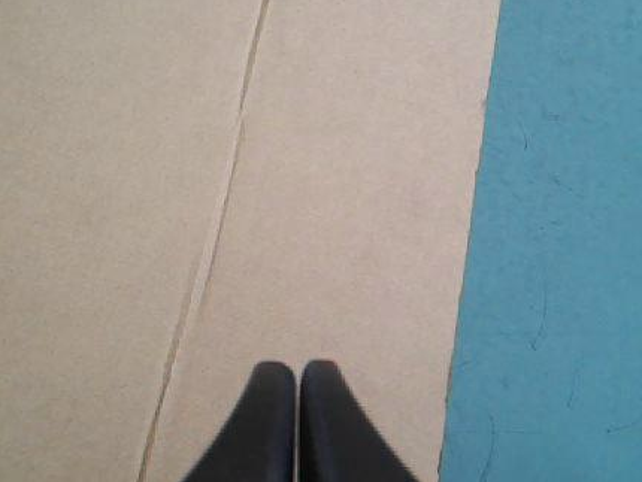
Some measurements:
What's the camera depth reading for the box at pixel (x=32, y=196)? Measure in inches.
11.4
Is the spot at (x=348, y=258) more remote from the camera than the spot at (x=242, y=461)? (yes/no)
Yes.
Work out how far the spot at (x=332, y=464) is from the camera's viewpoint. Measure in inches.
3.4
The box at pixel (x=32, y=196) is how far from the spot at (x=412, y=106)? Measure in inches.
6.3
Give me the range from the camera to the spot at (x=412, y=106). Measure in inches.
12.3
